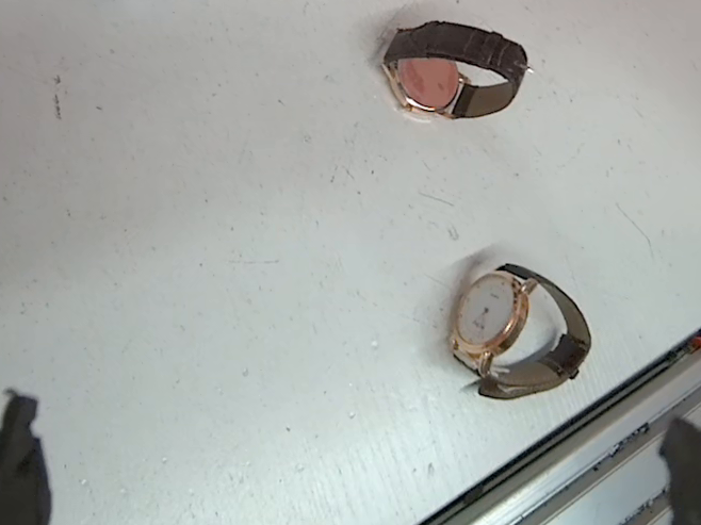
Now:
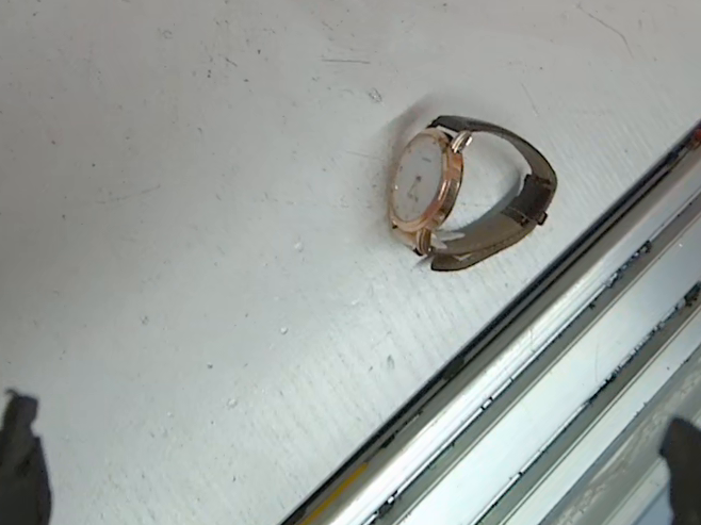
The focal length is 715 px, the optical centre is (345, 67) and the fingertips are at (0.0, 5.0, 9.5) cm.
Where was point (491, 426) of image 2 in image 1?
out of view
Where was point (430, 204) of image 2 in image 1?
[495, 335]
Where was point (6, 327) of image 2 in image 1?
[137, 347]
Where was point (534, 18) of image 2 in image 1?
[583, 205]
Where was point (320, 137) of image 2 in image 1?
[406, 256]
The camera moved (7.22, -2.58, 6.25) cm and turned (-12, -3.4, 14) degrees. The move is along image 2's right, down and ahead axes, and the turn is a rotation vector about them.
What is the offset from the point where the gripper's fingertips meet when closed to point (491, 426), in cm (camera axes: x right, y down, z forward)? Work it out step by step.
Match in image 1: out of view, so can't triangulate
Estimated depth ≈ 29.1 cm
Right of the camera ≈ 5.9 cm
Down from the camera ≈ 13.7 cm
Offset = (right, down, depth) − fingertips = (5.9, 13.7, 29.1) − (0.0, 5.0, 9.5) = (5.9, 8.7, 19.6) cm
Is that point where the fingertips would close? no
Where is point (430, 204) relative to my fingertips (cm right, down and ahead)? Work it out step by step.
Match in image 1: (495, 335)
Lens distortion: small
With the camera's turn undone = (495, 335) rotated by (12, 3.4, -14) degrees = (572, 132)
Disparity in x = 572 − 430 = 142 px
Pixels from centre = 572 − 345 = 227 px
Depth = (focal length × move right − pixels from centre × move ahead) / disparity = (715 × 7.22 − 227 × 6.25) / 142 = (5162.3 − 1418.75) / 142 = 3743.55 / 142 = 26.4 cm
Right of the camera ≈ 3.1 cm
Down from the camera ≈ 4.7 cm
Offset = (right, down, depth) − fingertips = (3.1, 4.7, 26.4) − (0.0, 5.0, 9.5) = (3.1, -0.3, 16.9) cm
Is that point where the fingertips would close? no
